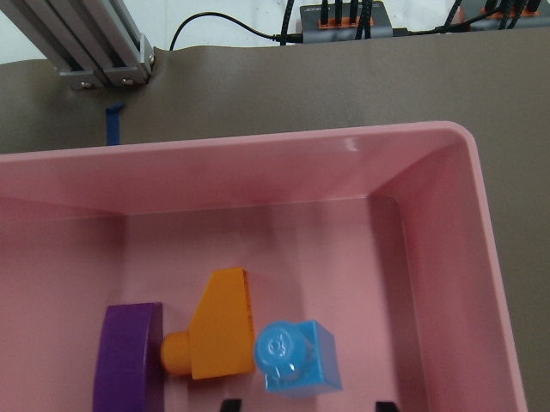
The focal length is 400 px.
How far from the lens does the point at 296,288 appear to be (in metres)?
0.280

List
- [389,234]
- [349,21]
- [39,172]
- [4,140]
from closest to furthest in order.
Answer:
[39,172] → [389,234] → [4,140] → [349,21]

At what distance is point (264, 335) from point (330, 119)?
17.8cm

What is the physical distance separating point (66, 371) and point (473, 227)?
272 mm

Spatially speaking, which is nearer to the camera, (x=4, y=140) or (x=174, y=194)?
(x=174, y=194)

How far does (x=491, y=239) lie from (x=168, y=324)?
20.9cm

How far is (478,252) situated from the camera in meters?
0.192

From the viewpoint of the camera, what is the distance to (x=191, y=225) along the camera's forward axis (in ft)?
0.964

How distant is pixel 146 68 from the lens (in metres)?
0.308

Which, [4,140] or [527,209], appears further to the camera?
[4,140]

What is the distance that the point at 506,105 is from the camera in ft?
1.027

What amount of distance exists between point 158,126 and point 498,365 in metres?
0.273

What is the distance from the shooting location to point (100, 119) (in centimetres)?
31.8

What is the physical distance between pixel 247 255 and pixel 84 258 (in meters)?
0.119

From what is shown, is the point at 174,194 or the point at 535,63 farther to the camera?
the point at 535,63

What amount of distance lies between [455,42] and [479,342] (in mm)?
247

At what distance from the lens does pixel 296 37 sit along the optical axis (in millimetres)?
423

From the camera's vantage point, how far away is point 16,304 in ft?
0.927

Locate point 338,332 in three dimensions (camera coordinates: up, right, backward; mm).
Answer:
(-88, 43, -272)

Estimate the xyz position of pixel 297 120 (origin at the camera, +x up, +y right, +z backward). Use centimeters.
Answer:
(6.7, 1.7, -31.4)

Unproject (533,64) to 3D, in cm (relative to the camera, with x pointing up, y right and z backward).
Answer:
(11.4, 20.9, -32.1)

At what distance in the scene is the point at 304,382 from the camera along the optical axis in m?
0.208

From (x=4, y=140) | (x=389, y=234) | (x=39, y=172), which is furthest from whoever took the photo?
(x=4, y=140)
